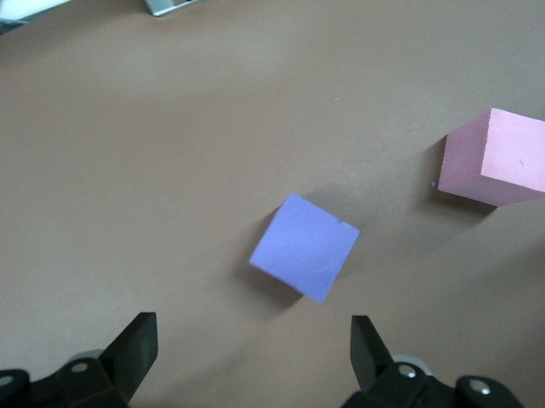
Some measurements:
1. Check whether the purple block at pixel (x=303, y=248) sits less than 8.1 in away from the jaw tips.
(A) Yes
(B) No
A
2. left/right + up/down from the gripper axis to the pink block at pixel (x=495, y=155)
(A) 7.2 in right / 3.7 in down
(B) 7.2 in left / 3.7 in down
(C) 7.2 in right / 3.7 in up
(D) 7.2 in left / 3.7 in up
C
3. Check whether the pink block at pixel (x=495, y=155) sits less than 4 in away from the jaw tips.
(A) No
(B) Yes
A
